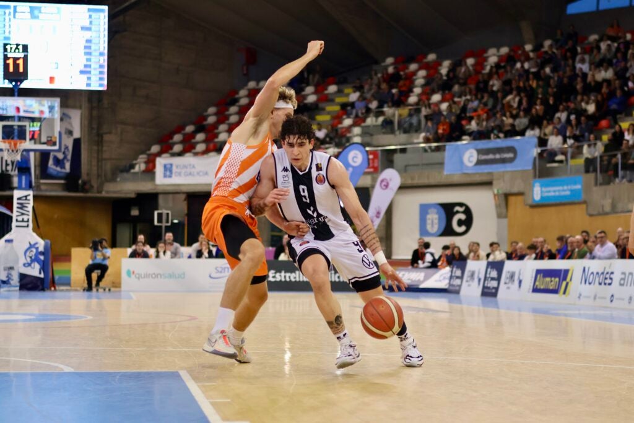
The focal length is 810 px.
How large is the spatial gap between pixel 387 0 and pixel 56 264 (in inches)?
674

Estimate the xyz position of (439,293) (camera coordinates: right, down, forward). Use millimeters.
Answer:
(3414, 2287, 22406)

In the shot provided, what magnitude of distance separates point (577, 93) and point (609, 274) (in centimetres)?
1110

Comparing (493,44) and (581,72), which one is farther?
(493,44)

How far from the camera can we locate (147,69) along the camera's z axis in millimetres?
38219

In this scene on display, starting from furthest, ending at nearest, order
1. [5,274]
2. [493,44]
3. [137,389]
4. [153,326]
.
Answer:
[493,44] > [5,274] > [153,326] > [137,389]

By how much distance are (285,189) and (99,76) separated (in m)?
21.2

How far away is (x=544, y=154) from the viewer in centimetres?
2297

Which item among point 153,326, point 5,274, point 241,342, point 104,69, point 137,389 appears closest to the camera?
point 137,389

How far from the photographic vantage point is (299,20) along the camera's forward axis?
1447 inches

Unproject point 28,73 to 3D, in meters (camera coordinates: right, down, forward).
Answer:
(-8.15, -3.90, 22.77)

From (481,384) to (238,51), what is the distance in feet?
121

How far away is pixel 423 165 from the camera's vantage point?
26453 mm

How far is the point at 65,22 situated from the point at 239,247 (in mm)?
21804

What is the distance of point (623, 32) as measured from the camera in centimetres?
2811

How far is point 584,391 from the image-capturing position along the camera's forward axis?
5355mm

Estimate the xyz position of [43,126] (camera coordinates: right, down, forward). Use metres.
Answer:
(-7.40, -2.31, 21.78)

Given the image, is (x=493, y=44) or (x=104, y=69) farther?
(x=493, y=44)

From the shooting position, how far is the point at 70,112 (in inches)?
1396

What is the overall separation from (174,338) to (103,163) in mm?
28909

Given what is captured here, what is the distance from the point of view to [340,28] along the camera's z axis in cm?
3719

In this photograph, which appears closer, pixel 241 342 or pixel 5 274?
pixel 241 342

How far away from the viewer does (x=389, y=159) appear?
26.8m
